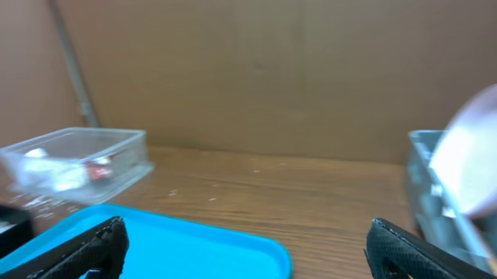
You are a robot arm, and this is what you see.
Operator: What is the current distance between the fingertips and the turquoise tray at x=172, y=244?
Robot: roughly 34.9 centimeters
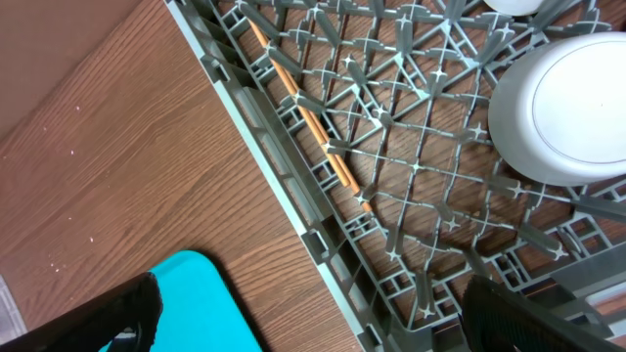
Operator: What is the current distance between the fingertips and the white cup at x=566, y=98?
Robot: roughly 20.4 centimeters
